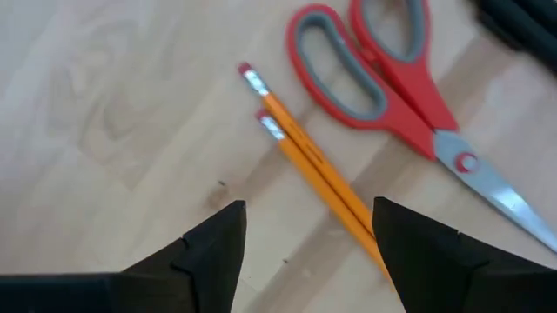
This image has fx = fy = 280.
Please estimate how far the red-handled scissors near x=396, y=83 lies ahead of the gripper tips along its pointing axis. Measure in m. Approximately 0.051 m.
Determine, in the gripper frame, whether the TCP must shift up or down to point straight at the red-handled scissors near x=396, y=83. Up.
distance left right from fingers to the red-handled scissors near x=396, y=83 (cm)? 4.8 cm right.
